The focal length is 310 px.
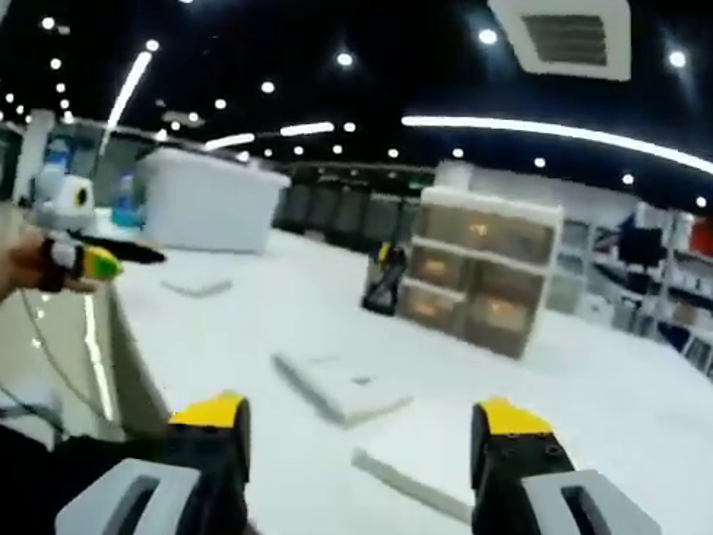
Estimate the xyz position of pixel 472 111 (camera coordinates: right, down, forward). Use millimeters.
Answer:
(1523, -2053, 3514)

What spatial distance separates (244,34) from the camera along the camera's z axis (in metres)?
2.655

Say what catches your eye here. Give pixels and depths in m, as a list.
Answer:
- white tray (411, 468): 0.159 m

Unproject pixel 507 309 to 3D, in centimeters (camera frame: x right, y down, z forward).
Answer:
(21.8, 6.2, 40.9)

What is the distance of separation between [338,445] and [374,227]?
18.255 ft

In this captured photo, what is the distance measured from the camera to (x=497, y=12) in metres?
1.343

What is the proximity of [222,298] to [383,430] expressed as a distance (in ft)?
1.082

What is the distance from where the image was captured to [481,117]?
3435mm

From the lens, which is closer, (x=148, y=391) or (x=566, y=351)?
(x=148, y=391)

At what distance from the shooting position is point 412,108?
155.67 inches

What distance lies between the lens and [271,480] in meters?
0.142

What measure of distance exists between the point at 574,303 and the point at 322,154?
16.550ft

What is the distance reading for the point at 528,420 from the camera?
0.084 m

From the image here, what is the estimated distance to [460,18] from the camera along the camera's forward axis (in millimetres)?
1887

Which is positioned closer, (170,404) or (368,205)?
(170,404)

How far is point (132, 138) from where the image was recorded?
14.779 feet

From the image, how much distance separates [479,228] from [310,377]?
12.89 inches

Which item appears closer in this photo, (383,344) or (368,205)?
(383,344)
